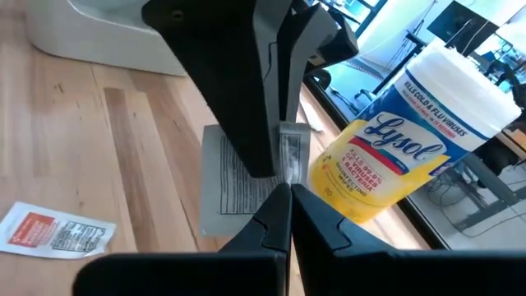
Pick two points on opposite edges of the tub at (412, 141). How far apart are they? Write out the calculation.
Actual size ~ 9.9 cm
Edges: (374, 101), (437, 174)
Size in the image = sqrt((437 - 374)**2 + (174 - 101)**2) = 96 px
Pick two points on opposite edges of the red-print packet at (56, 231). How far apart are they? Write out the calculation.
Actual size ~ 3.1 cm
Edges: (52, 258), (60, 212)
Size in the image = sqrt((60 - 52)**2 + (258 - 212)**2) = 47 px
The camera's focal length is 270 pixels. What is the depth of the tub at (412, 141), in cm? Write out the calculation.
Distance from the camera = focal length * actual size / size in the image = 270 * 9.9 / 96 = 27.8 cm
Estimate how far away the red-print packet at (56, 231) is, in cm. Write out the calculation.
Distance from the camera = focal length * actual size / size in the image = 270 * 3.1 / 47 = 17.8 cm
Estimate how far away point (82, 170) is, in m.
0.21
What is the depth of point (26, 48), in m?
0.27
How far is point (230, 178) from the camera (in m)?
0.11
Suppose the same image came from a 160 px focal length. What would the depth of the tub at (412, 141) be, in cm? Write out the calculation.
Distance from the camera = focal length * actual size / size in the image = 160 * 9.9 / 96 = 16.5 cm
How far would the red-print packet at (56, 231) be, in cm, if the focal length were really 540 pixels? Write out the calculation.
Distance from the camera = focal length * actual size / size in the image = 540 * 3.1 / 47 = 35.6 cm
